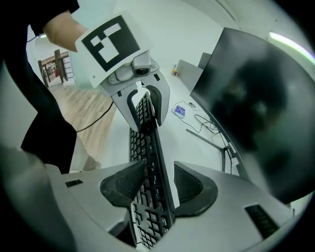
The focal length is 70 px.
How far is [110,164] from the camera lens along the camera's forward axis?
0.578 ft

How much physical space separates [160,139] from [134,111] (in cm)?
16.4

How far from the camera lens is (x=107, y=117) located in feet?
3.72

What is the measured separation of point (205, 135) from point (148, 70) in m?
0.40

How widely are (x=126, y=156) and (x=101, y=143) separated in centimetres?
99.1

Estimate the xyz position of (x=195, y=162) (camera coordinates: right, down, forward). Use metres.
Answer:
(0.138, 0.140, 0.249)

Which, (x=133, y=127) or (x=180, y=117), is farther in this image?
(x=180, y=117)

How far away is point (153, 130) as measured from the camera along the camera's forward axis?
0.471 ft

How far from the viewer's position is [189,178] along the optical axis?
64mm

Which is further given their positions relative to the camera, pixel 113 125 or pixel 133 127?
pixel 113 125

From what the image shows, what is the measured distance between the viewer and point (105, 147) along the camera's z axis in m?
0.20

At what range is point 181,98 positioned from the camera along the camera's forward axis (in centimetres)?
54.5

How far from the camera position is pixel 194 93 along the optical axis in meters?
0.33

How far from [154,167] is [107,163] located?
16.3cm

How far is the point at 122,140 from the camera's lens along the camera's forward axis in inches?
9.07

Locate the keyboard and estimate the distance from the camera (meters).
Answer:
(148, 148), 0.137 meters

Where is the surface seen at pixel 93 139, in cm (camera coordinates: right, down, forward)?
(-93.8, 19.8, 86.3)

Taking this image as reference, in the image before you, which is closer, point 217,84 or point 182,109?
point 217,84
